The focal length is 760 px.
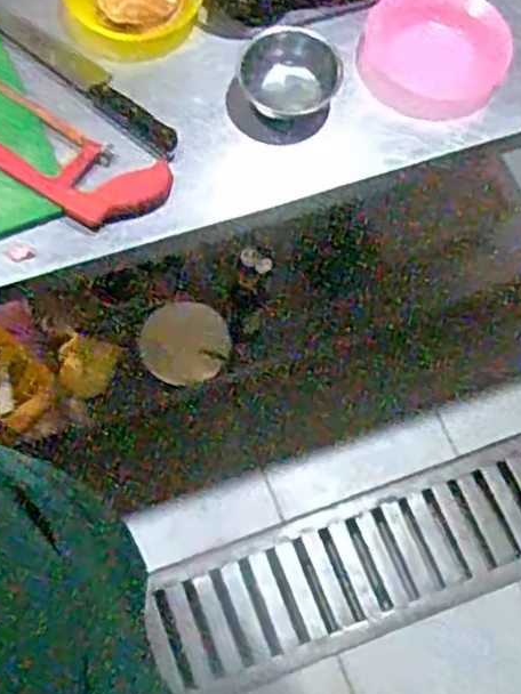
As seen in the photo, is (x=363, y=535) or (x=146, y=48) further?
(x=363, y=535)

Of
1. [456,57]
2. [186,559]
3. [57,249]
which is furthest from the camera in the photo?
[186,559]

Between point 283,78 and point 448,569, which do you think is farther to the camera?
point 448,569

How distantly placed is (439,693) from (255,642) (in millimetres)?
359

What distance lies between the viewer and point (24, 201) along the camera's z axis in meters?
0.836

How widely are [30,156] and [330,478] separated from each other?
96.7 cm

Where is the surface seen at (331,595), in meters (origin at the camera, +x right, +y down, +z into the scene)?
(0.142, 0.495, 1.497)

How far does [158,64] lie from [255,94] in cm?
12.9

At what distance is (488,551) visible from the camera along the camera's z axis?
5.065ft

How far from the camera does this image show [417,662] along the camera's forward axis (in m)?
1.441

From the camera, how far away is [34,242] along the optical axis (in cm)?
83.4

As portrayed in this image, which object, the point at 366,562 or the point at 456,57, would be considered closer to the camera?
the point at 456,57

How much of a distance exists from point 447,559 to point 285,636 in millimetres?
366

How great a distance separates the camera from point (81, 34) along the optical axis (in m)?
0.951

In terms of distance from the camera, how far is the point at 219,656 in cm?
143.3

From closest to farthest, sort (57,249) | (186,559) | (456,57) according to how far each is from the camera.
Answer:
1. (57,249)
2. (456,57)
3. (186,559)

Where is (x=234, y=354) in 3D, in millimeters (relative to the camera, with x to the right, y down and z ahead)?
(-37, 11, 1101)

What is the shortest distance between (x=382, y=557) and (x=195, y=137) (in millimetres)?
980

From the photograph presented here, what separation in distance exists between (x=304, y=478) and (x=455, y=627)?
0.411 meters

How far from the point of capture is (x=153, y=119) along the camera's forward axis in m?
0.896

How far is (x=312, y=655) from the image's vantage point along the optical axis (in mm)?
1438

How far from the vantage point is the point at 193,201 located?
2.871 feet

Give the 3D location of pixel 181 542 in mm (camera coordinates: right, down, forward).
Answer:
(-161, 397, 1520)
